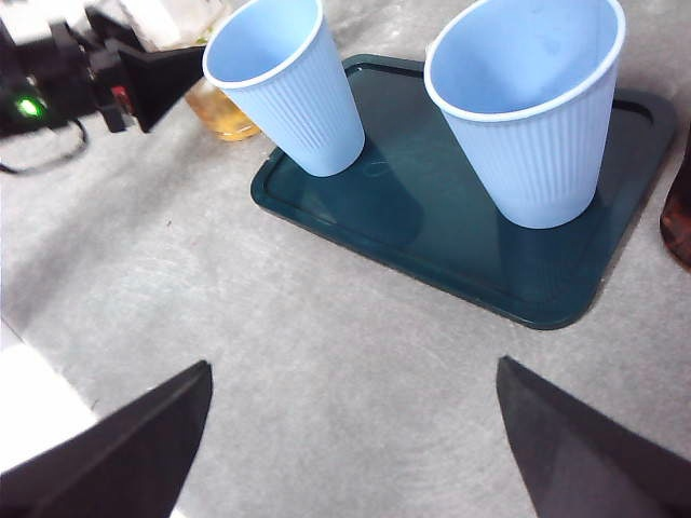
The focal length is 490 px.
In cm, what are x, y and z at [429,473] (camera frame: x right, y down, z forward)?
(3.9, 11.1, 25.2)

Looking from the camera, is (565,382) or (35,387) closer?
(565,382)

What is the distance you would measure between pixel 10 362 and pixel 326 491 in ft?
1.085

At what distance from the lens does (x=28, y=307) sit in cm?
45.7

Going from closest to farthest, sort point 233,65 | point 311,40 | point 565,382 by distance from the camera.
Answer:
point 565,382 → point 311,40 → point 233,65

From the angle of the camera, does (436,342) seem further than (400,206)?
No

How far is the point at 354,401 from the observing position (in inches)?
11.28

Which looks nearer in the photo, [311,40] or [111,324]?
[311,40]

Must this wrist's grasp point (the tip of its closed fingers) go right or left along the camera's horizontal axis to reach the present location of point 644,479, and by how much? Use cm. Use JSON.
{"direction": "right", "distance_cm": 4.1}

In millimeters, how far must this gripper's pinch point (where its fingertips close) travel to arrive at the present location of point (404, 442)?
160

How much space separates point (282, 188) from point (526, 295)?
209mm

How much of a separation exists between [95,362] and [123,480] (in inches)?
13.70

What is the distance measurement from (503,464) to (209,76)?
27.6cm

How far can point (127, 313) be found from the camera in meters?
0.399

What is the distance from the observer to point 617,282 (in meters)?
0.261

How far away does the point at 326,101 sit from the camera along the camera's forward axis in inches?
12.42

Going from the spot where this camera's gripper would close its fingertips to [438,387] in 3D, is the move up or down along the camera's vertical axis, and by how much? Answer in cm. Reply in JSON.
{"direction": "down", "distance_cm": 4.3}

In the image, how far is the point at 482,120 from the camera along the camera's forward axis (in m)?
0.206

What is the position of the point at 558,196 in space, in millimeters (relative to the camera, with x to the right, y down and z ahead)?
(107, -32, 256)

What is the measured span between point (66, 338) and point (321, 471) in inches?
10.65

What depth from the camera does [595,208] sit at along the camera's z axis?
28.1 cm

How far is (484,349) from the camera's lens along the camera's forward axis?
27.1 cm

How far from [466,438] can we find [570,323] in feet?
0.269

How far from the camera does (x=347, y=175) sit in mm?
371

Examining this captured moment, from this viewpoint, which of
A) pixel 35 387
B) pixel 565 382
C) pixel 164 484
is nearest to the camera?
pixel 164 484

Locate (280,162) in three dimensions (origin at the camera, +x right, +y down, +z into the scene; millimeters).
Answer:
(-62, -79, 406)

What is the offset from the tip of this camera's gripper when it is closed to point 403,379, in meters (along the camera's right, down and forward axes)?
(0.027, 0.041, 0.158)
